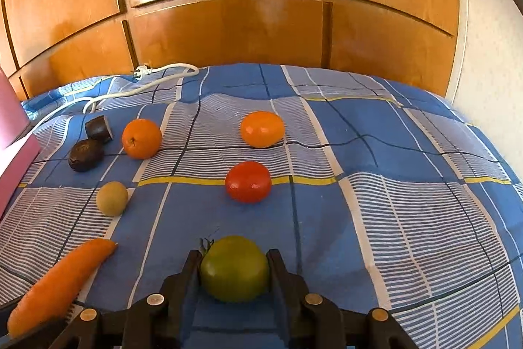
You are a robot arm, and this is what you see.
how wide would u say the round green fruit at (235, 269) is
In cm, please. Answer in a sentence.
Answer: To grasp the round green fruit at (235, 269), the gripper must open about 3.2 cm.
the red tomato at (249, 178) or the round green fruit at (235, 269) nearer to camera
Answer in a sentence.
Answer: Depth-wise, of the red tomato at (249, 178) and the round green fruit at (235, 269), the nearer is the round green fruit.
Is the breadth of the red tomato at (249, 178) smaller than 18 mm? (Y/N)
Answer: N
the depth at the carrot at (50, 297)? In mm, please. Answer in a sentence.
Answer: The carrot at (50, 297) lies at roughly 86 mm from the camera.
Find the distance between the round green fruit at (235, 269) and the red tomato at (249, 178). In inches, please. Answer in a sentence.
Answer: In the real scene, the round green fruit at (235, 269) and the red tomato at (249, 178) are separated by 2.6 in, point to point.
